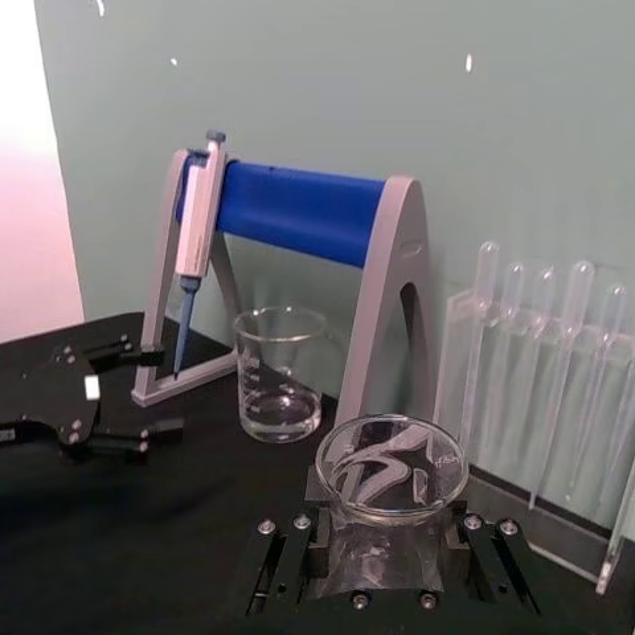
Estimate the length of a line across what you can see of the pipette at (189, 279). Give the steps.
Actual size ≈ 23.8 cm
Endpoints: (175, 379), (211, 131)
Apparent size = √((211 − 175)² + (379 − 131)²) = 251 px
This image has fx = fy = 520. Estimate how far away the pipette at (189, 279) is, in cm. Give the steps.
Distance = focal length × actual size ÷ apparent size = 520 × 23.8 ÷ 251 = 49.3 cm
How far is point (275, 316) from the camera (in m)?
0.560
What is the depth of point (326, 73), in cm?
50.8
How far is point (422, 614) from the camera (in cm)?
9.8
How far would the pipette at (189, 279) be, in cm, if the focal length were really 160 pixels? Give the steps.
Distance = focal length × actual size ÷ apparent size = 160 × 23.8 ÷ 251 = 15.2 cm
